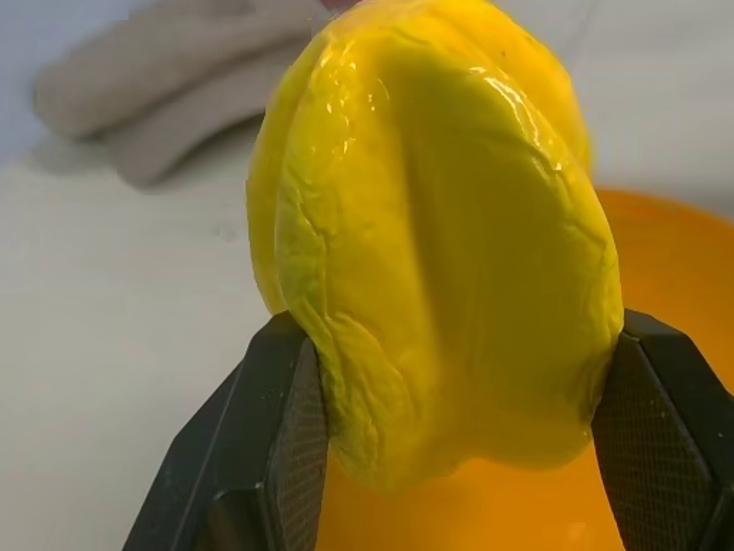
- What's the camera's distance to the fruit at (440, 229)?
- 8.1 cm
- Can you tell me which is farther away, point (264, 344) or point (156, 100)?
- Point (156, 100)
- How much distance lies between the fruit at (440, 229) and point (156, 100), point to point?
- 36.2 cm
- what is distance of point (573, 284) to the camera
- 7.6 cm
